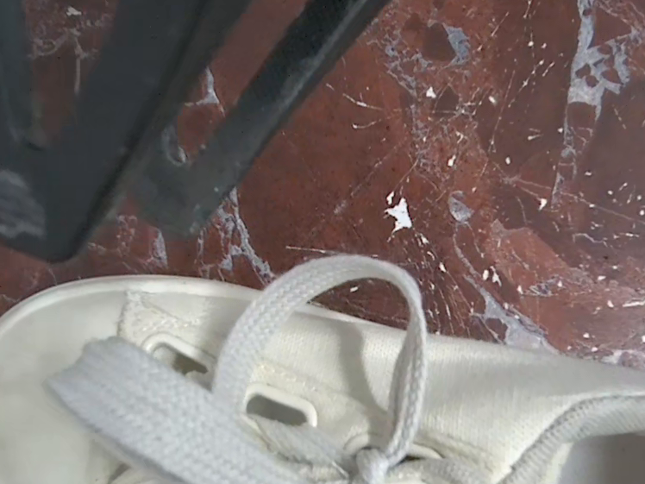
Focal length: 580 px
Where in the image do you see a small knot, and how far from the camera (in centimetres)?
x=365, y=472, 12.4 centimeters

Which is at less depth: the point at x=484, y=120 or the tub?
This photo doesn't show any tub.

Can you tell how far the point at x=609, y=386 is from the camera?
13.0 centimeters.

